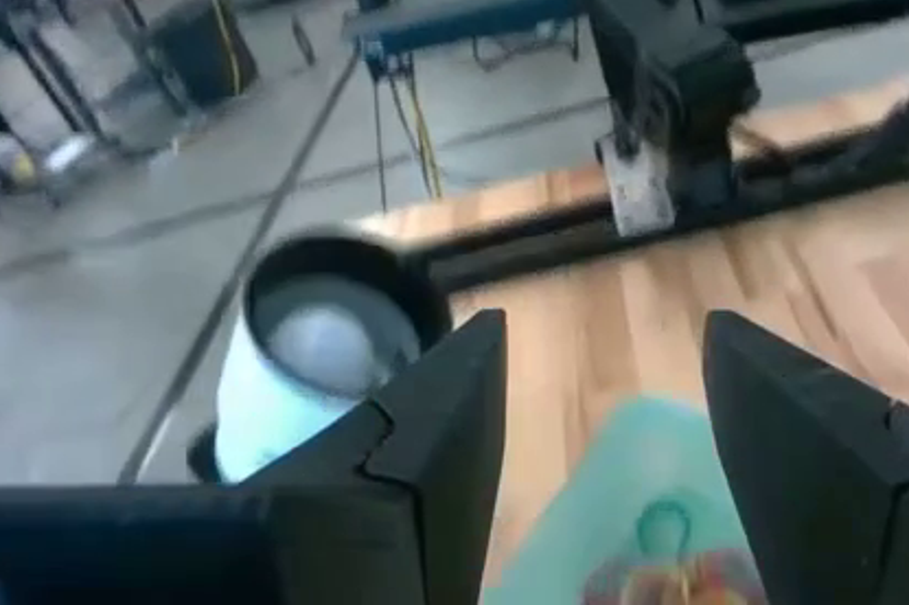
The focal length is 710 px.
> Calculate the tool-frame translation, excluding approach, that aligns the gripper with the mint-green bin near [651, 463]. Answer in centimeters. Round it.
Right 5 cm; down 22 cm.
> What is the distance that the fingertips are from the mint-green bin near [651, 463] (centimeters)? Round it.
Approximately 34 cm.
